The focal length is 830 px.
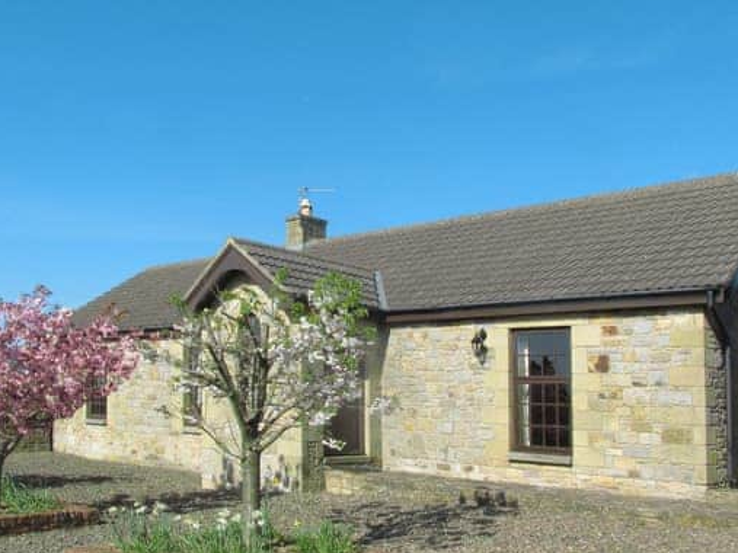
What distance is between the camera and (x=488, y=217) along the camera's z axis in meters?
17.2

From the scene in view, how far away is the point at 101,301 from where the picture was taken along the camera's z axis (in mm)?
24322

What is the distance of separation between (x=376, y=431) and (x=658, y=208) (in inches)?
247

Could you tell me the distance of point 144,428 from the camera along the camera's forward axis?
1918cm

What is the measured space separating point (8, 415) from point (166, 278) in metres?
13.2

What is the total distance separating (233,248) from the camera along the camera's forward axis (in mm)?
13921

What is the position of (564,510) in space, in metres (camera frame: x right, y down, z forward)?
(2.54, 3.04, 10.61)

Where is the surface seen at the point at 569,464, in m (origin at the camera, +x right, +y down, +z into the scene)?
(3.04, 2.86, 12.36)

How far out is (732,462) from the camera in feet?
37.7

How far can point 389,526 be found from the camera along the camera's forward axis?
32.8 feet

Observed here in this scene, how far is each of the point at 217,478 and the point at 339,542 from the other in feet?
23.3

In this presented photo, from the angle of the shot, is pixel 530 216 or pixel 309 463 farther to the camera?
pixel 530 216

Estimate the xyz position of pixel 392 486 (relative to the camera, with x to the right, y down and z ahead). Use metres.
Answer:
(0.35, 3.18, 12.38)

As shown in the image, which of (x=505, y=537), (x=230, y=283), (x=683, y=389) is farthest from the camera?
(x=230, y=283)

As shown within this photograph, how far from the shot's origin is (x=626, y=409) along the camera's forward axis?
1180 cm

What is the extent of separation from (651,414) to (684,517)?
6.88 ft

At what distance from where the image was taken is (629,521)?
390 inches

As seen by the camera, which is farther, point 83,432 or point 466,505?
point 83,432

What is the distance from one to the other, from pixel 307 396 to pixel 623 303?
19.0 ft

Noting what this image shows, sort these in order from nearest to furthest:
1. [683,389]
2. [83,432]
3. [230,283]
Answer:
[683,389]
[230,283]
[83,432]

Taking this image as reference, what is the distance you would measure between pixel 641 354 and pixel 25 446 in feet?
55.4

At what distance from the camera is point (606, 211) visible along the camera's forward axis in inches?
587

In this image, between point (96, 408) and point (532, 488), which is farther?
point (96, 408)
